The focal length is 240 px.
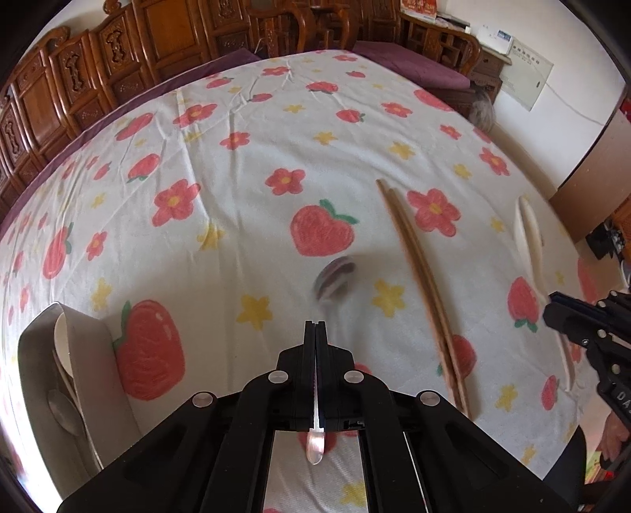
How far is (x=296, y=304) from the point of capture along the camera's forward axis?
0.16m

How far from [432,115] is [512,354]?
1.067 feet

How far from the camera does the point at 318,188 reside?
0.20 meters

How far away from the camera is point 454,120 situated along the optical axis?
0.28 metres

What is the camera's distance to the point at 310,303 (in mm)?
162

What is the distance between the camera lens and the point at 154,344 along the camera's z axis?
0.478ft

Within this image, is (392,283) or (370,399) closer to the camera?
(370,399)

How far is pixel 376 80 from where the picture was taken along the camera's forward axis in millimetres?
320

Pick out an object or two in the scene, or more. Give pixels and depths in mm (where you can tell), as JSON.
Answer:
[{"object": "strawberry cloth", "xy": [245, 236], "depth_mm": 183}, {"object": "grey metal utensil holder", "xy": [83, 354]}, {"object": "metal spoon", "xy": [335, 280], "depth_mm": 169}]

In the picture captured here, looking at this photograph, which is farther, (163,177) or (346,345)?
(163,177)

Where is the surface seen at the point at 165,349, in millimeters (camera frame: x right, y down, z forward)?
(-109, 59, 145)

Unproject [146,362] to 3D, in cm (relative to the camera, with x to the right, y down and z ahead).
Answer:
(-12.7, 7.0, 14.0)

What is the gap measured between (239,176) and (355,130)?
0.14 metres

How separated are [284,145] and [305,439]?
260mm

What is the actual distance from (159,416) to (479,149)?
0.45 m

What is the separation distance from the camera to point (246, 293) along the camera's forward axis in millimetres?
164

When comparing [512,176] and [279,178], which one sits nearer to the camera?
[279,178]

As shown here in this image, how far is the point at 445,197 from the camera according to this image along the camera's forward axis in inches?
8.09
